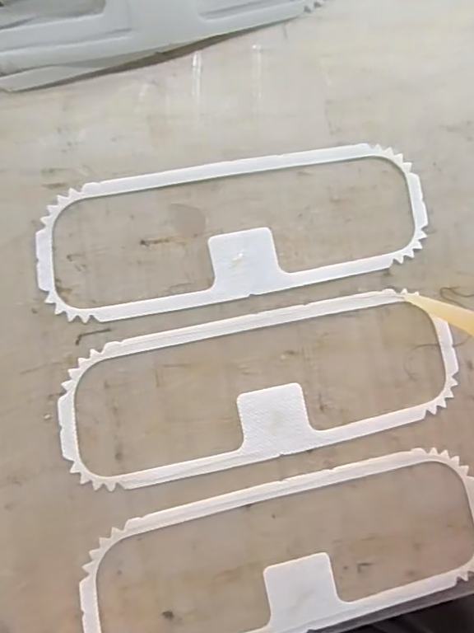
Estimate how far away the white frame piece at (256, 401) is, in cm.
24.4
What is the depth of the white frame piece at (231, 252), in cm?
25.0
